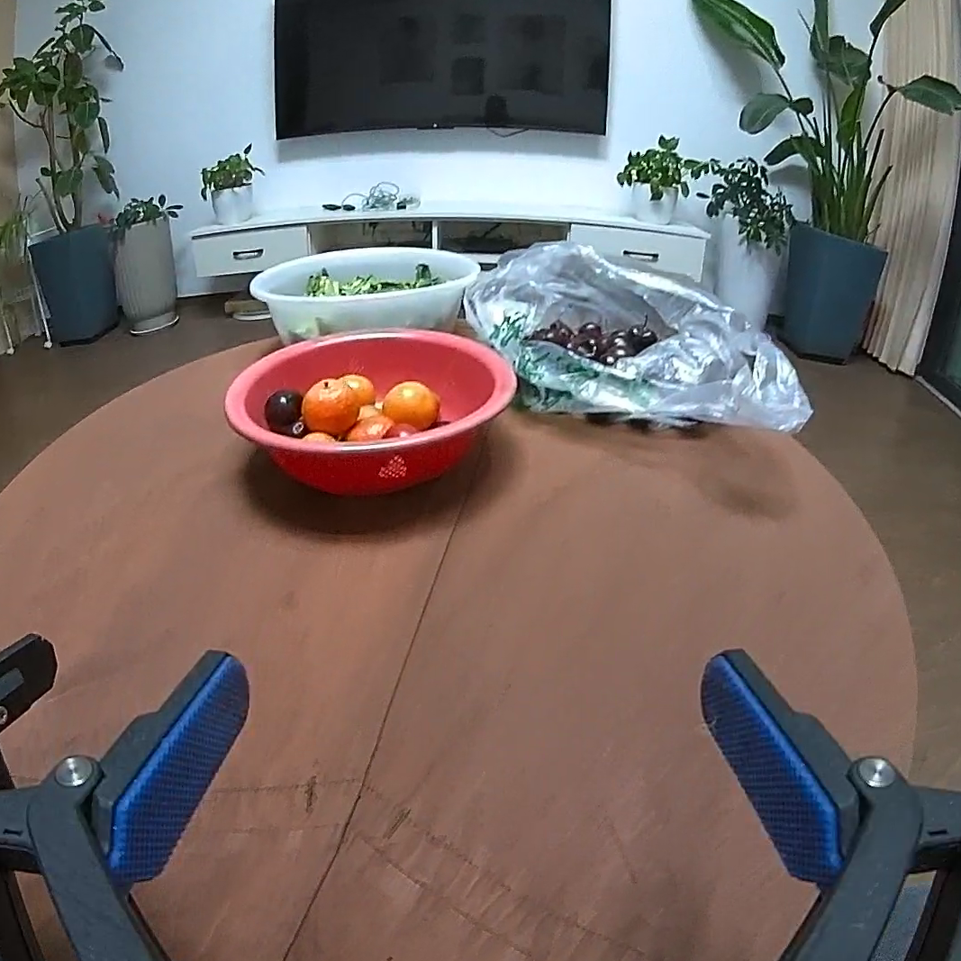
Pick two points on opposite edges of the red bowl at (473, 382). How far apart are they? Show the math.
Real size ≈ 17.1 cm
Edge pixels: (230, 425), (509, 400)
Size in the image = √((509 − 230)² + (425 − 400)²) = 280 px
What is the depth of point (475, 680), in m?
0.237
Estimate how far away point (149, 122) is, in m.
1.722
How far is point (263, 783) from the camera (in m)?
0.188
